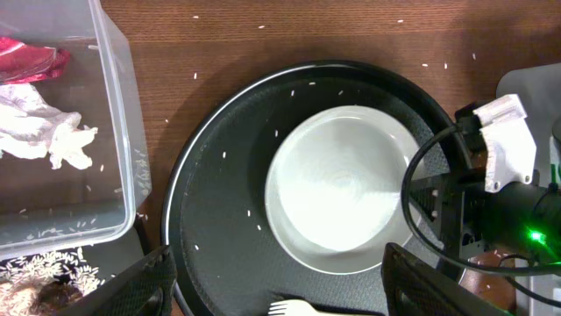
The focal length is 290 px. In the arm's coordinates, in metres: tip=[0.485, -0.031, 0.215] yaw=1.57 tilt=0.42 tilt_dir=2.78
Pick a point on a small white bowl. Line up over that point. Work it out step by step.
Small white bowl: pixel (344, 156)
Spot straight below the gripper: (248, 177)
Gap right in the picture ≈ 0.108 m
Gap up in the picture ≈ 0.023 m
Picture right, in the arm's axes = (cos(yaw), sin(yaw)) = (cos(1.57), sin(1.57)) = (0.001, 1.000)
Picture up, in the arm's axes = (-sin(yaw), cos(yaw)) = (-1.000, 0.001)
Move = gap right × picture right + gap up × picture up = 0.108 × (0.001, 1.000) + 0.023 × (-1.000, 0.001) = (-0.023, 0.108) m
Target = tip + move = (0.485, -0.031) + (-0.023, 0.108) = (0.462, 0.077) m
Distance to move = √((-0.023)² + 0.108²) = 0.110 m
Lined up to begin with (within 0.02 m)? 0.110 ≥ 0.02, so no
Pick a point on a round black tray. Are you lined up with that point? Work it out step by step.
Round black tray: pixel (238, 272)
Spot straight below the gripper: (248, 177)
Gap right in the picture ≈ -0.011 m
Gap up in the picture ≈ -0.107 m
Picture right, in the arm's axes = (cos(yaw), sin(yaw)) = (cos(1.57), sin(1.57)) = (0.001, 1.000)
Picture up, in the arm's axes = (-sin(yaw), cos(yaw)) = (-1.000, 0.001)
Move = gap right × picture right + gap up × picture up = -0.011 × (0.001, 1.000) + (-0.107) × (-1.000, 0.001) = (0.107, -0.011) m
Target = tip + move = (0.485, -0.031) + (0.107, -0.011) = (0.592, -0.042) m
Distance to move = √(0.107² + (-0.011)²) = 0.108 m
Lined up (within 0.02 m)? 0.108 ≥ 0.02, so no
